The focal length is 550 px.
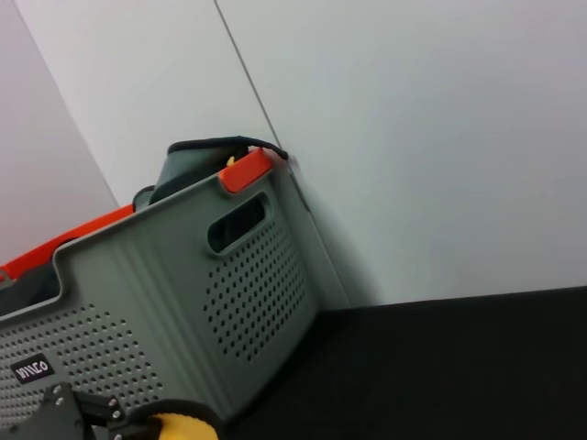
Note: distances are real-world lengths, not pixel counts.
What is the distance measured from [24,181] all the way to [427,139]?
1.867 feet

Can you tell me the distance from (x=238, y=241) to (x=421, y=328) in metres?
0.19

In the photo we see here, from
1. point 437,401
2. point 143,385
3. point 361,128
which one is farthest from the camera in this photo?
point 361,128

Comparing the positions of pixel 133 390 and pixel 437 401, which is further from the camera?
pixel 133 390

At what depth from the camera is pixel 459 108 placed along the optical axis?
475mm

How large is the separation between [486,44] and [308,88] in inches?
7.07

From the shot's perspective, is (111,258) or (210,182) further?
(210,182)

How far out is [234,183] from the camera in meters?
0.51

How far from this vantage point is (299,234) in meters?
0.63

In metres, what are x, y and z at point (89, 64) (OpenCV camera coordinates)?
(-0.288, -0.215, 0.769)

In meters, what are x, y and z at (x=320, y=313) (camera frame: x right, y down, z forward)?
(0.024, 0.106, 0.641)

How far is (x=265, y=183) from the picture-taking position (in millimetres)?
578

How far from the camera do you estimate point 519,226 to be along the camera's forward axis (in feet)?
1.59

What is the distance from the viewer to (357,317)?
0.60m

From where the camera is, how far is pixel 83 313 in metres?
0.46

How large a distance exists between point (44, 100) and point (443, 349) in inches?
26.45

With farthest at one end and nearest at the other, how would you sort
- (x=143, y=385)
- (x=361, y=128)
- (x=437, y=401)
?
(x=361, y=128) → (x=143, y=385) → (x=437, y=401)

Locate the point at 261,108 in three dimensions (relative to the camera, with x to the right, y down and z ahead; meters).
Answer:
(-0.041, -0.123, 0.603)

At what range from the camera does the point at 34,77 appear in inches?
32.16

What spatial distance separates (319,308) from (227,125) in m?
0.24

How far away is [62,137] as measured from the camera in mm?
833

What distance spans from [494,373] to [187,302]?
9.58 inches
